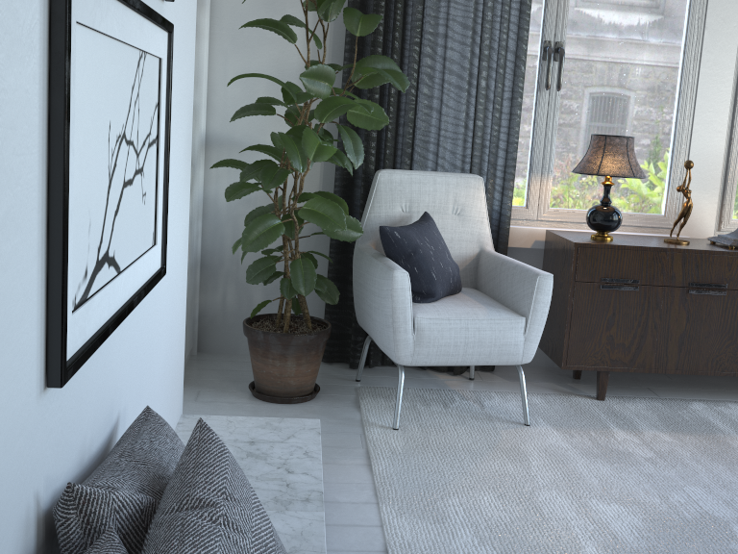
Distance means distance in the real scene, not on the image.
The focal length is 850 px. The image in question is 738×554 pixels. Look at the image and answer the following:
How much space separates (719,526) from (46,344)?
1.85 m

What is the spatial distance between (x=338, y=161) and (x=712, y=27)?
5.83 ft

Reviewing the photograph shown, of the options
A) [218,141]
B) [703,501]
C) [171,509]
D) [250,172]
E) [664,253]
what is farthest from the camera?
[218,141]

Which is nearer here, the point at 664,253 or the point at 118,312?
the point at 118,312

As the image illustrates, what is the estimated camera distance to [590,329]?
3.17 metres

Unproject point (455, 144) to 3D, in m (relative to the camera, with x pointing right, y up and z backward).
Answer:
(0.34, 0.52, -3.34)

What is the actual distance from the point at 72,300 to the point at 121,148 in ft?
1.08

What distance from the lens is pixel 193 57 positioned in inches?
87.4

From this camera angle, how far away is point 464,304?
292 cm

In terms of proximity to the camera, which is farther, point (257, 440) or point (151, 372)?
point (257, 440)

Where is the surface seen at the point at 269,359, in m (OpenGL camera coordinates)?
(-0.34, -0.28, -2.96)

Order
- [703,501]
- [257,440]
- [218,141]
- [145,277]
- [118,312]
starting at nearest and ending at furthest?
[118,312] → [145,277] → [257,440] → [703,501] → [218,141]

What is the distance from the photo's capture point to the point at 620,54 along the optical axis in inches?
138

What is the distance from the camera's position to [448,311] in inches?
111

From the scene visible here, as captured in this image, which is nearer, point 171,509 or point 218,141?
point 171,509

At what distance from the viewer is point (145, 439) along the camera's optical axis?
1.39 metres

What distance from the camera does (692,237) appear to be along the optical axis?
12.0 ft

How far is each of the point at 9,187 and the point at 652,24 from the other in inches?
125

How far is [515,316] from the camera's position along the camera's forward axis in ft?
9.39

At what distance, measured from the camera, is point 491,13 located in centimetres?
326

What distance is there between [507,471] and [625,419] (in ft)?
2.44

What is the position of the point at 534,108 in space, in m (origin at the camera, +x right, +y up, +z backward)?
(0.69, 0.70, -3.50)

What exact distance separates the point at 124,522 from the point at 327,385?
84.2 inches
